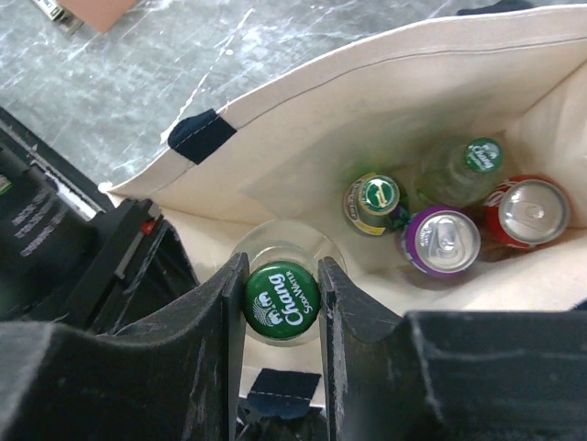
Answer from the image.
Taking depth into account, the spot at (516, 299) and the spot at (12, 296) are 28.4 cm apart.
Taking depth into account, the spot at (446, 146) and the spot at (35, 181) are 28.1 cm apart.
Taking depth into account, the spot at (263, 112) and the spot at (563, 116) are 21.3 cm apart.
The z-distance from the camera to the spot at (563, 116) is 25.5 cm.
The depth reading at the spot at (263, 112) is 22.9 cm.
